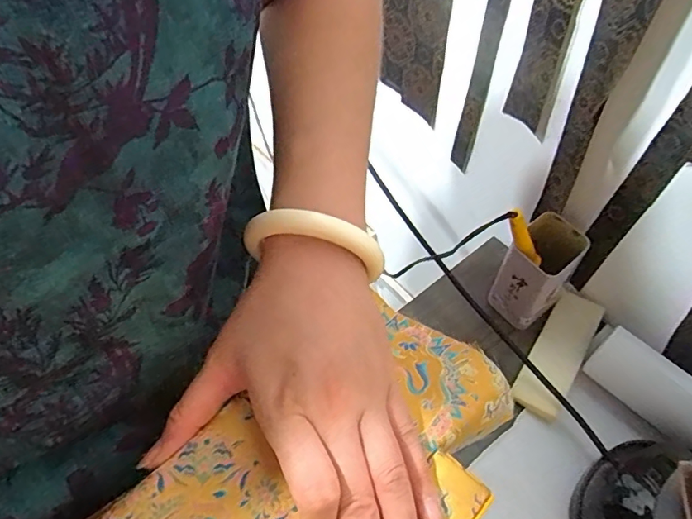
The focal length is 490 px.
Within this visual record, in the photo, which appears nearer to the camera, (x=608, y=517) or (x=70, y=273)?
(x=70, y=273)

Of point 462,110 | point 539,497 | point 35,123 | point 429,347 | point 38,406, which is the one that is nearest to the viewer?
point 35,123

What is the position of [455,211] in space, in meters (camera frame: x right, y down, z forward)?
(0.155, -0.068, 0.689)

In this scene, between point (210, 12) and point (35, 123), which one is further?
point (210, 12)

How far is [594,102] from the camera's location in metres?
0.428

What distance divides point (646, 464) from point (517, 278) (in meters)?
0.203

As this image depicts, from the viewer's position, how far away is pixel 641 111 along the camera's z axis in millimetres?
411

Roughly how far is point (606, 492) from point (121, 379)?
0.417m

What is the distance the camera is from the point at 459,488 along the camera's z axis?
235mm

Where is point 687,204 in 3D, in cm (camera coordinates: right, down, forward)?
(29.6, -4.8, 41.5)

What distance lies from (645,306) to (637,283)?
2.6 cm

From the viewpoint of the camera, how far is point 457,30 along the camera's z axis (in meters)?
0.520

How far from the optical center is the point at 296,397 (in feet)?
0.738

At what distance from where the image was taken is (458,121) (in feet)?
1.941

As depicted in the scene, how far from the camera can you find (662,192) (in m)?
0.429

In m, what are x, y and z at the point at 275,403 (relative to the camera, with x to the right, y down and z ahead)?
(-0.031, 0.065, 0.224)

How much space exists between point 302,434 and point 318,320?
54mm

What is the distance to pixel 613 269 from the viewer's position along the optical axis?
0.521 metres

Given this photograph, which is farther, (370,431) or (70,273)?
(370,431)

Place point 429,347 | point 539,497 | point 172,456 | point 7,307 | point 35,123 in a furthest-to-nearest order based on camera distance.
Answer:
point 539,497, point 429,347, point 172,456, point 7,307, point 35,123

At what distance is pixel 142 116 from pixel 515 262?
0.410 meters

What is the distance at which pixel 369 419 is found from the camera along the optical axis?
0.229 meters

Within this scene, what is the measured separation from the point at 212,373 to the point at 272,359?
0.038 metres
